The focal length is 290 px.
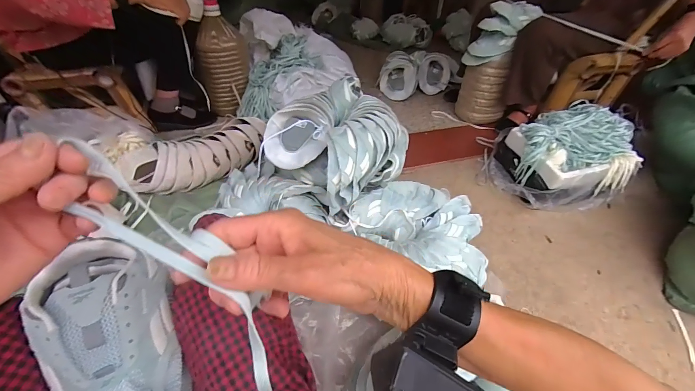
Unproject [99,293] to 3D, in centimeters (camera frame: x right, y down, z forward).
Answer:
(-25.2, 9.9, 30.0)

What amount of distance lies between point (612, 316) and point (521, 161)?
50.1 cm

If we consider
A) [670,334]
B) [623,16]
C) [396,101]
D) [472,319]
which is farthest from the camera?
[396,101]

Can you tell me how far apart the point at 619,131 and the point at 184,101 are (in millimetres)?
1593

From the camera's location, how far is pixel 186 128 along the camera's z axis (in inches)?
47.00

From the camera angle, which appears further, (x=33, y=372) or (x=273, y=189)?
(x=273, y=189)

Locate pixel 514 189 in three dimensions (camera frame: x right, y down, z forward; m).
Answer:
(0.582, -0.022, 1.027)

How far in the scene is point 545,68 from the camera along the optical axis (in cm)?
107.7

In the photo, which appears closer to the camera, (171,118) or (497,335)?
(497,335)

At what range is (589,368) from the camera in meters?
0.19

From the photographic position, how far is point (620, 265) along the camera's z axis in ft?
2.94

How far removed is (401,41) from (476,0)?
1.933 feet

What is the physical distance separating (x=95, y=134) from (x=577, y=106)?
1645 millimetres

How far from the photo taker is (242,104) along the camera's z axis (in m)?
1.23

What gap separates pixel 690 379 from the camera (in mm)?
702

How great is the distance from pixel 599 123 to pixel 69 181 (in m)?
1.31

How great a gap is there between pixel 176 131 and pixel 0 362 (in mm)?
1052

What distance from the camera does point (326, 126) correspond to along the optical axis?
81.4cm

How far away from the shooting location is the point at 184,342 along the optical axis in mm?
330

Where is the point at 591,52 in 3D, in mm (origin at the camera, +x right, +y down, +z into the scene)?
(886, -519, 1069)

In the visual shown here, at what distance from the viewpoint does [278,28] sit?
1374mm

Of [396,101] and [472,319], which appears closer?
[472,319]

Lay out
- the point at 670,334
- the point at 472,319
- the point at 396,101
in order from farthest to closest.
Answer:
the point at 396,101
the point at 670,334
the point at 472,319
